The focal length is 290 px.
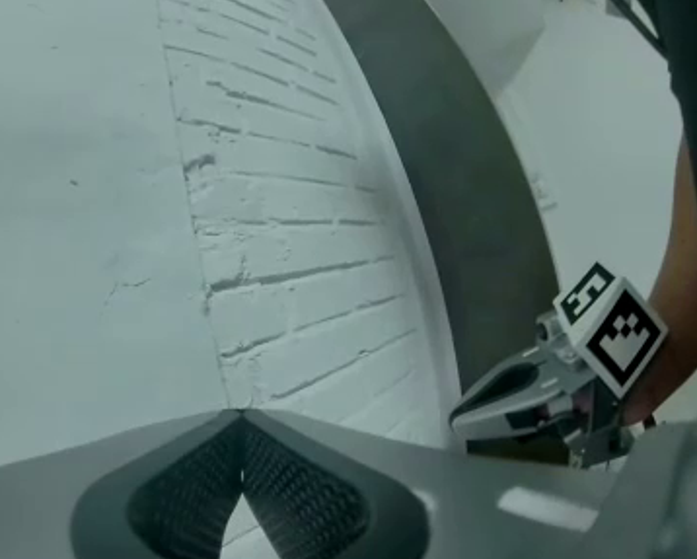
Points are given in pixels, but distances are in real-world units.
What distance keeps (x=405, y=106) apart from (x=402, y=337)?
45.4 centimetres

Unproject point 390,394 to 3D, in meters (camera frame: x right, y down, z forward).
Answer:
(0.068, 0.172, 0.445)

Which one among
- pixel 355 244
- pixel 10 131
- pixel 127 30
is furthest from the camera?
pixel 355 244

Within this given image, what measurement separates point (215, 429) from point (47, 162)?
0.824 ft

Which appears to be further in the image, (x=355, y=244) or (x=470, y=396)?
(x=355, y=244)

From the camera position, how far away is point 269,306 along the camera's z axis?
303mm

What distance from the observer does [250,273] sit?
0.29 meters

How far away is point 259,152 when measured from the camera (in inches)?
13.39

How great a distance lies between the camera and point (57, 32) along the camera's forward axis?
14.8cm

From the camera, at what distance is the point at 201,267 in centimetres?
24.7

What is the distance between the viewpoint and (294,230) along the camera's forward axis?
1.174ft

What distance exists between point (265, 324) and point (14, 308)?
8.94 inches

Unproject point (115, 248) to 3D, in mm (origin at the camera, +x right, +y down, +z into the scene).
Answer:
(-183, -26, 185)

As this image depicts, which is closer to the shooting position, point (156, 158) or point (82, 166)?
point (82, 166)

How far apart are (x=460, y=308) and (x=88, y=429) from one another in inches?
23.11

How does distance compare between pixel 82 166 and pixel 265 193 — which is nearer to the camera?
pixel 82 166

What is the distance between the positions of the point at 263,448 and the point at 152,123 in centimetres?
30.6

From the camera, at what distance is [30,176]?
133 millimetres

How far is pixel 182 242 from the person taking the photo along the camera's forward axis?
0.769 ft

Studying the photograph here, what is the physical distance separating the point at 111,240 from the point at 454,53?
64.4cm

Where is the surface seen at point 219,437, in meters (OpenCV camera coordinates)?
(-0.039, 0.053, 0.083)

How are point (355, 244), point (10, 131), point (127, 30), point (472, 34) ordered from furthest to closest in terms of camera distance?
point (472, 34), point (355, 244), point (127, 30), point (10, 131)

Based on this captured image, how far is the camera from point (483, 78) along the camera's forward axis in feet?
1.61
